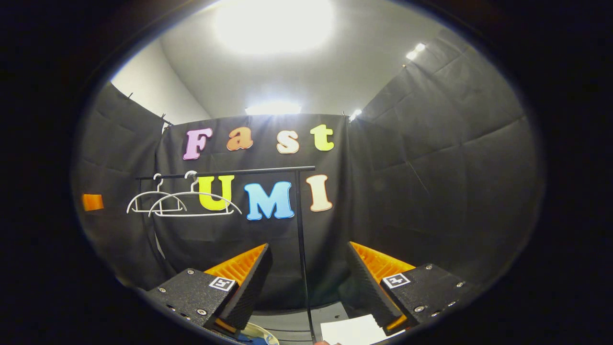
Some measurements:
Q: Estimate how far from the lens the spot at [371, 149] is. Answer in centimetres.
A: 91.3 cm.
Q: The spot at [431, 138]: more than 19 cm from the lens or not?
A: Yes.
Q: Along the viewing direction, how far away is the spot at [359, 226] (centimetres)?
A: 94.7 cm.
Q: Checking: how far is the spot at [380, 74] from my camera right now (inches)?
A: 71.9 in.
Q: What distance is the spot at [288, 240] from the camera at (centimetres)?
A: 98.5 cm.
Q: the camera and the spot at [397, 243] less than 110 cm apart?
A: Yes.
